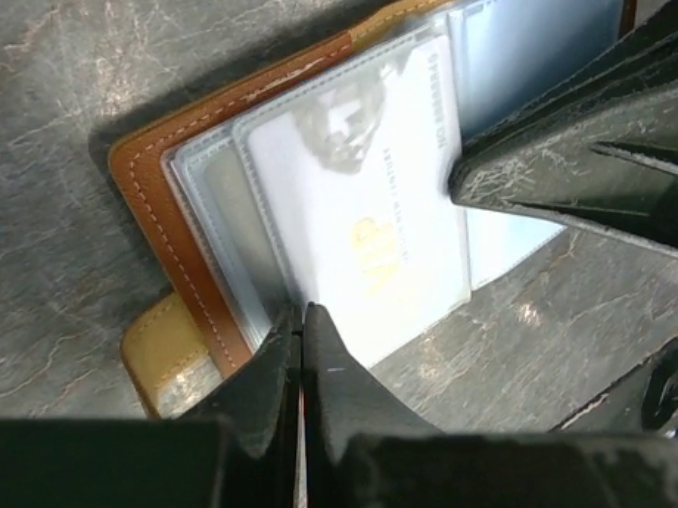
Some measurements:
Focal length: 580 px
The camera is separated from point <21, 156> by 10.3cm.
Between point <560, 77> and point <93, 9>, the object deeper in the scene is point <560, 77>.
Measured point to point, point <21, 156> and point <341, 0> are 7.7cm apart.
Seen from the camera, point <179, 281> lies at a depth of 12.7cm.
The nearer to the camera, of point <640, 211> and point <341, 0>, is point <341, 0>.
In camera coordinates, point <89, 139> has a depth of 11.0cm.
